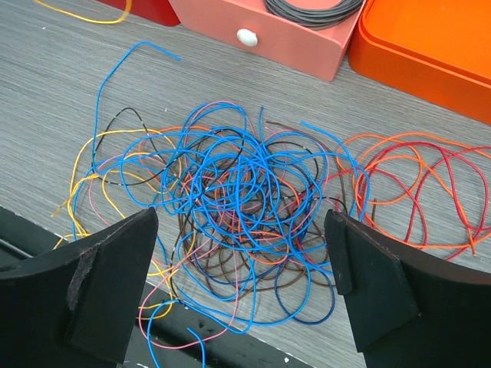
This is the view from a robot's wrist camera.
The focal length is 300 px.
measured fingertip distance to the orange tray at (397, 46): 20.7 centimetres.
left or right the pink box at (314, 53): Right.
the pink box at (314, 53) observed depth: 27.2 centimetres.
